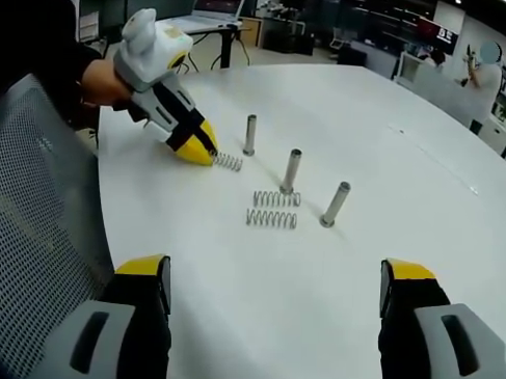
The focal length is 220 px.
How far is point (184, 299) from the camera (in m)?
0.151
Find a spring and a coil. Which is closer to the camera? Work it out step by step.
Spring: pixel (257, 218), depth ~ 23.0 cm
Coil: pixel (222, 159), depth ~ 29.6 cm
Compare the depths: 23.0 < 29.6
Closer: spring
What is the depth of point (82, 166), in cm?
22.3
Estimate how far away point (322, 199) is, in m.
0.265
